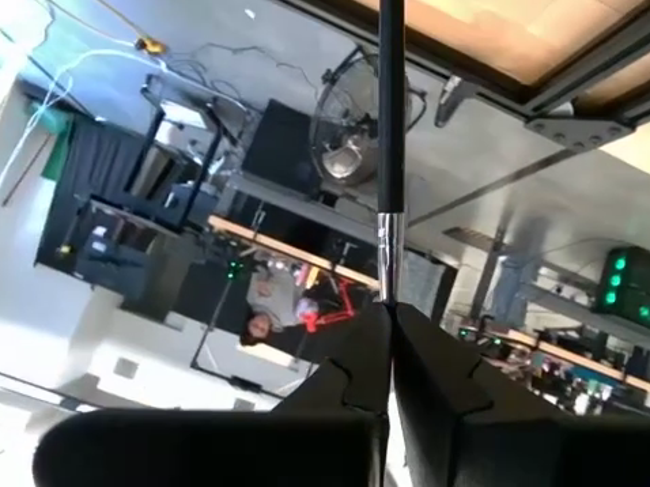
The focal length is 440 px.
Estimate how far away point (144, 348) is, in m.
4.49
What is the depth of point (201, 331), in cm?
444.9
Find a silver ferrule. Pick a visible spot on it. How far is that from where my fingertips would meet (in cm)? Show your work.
Where the fingertips would meet: pixel (387, 323), depth ≈ 11.0 cm
Silver ferrule: pixel (389, 222), depth ≈ 10.2 cm
Forward = object depth − fingertip depth = 10.2 − 11.0 = -0.8 cm
Right of the fingertips ≈ 0.0 cm
Down from the fingertips ≈ -2.5 cm
Total distance = √(forward² + right² + down²) = √((-0.8)² + 0.0² + (-2.5)²) = 2.6 cm
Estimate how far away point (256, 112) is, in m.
2.96
